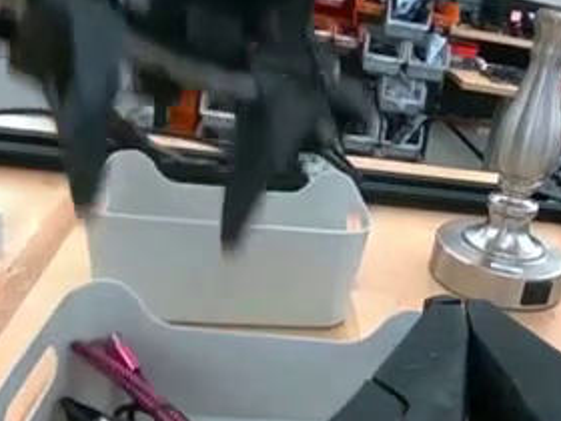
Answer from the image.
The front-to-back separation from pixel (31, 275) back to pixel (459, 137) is 292.5 cm.
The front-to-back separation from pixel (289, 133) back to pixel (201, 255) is 15.5 cm.
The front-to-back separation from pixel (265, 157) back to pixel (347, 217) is 25.9 cm.
